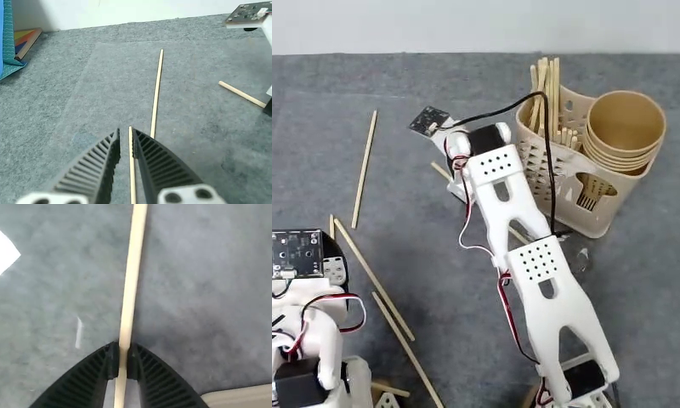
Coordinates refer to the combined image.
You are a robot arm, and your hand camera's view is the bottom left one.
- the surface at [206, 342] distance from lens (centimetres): 12.3
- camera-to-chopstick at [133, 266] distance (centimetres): 10.6
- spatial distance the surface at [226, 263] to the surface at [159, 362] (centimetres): 5.7
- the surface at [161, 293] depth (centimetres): 11.4
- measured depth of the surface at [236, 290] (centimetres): 11.6
